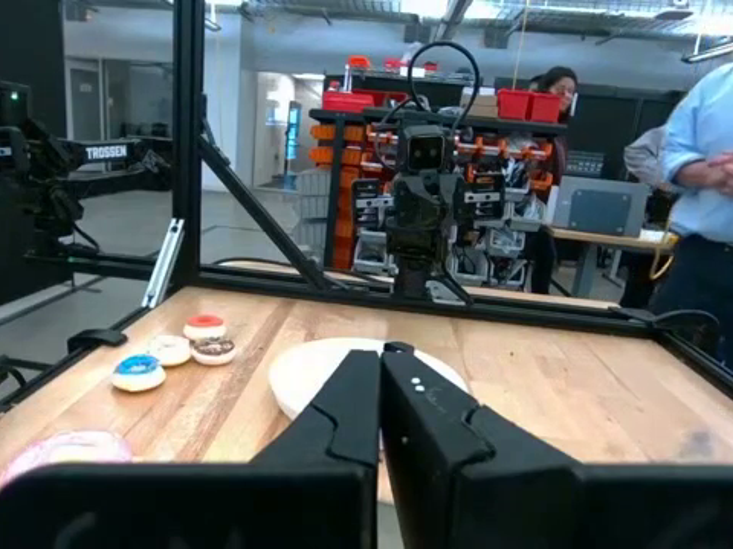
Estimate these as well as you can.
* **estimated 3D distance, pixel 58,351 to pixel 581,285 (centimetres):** 244.1
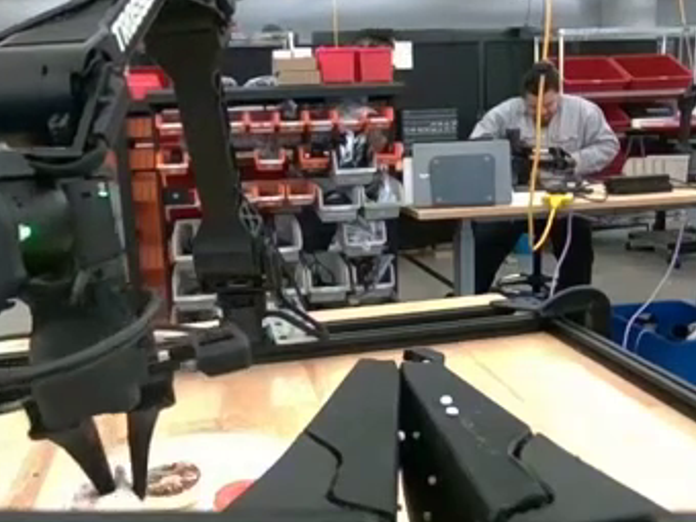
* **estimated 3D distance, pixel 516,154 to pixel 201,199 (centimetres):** 209.1
